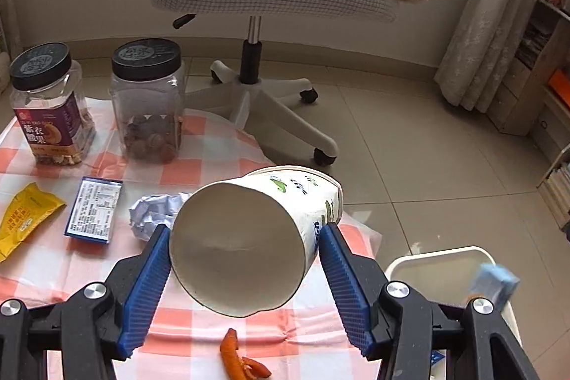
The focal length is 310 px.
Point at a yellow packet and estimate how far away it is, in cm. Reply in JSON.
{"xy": [22, 222], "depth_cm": 32.5}
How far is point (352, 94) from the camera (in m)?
1.167
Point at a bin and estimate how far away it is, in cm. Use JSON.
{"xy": [432, 264], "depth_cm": 36.3}
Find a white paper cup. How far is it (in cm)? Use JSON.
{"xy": [253, 239], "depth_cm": 10.9}
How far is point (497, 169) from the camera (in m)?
0.937
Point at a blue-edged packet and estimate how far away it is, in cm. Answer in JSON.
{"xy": [94, 207], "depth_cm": 34.6}
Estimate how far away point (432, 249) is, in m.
0.670
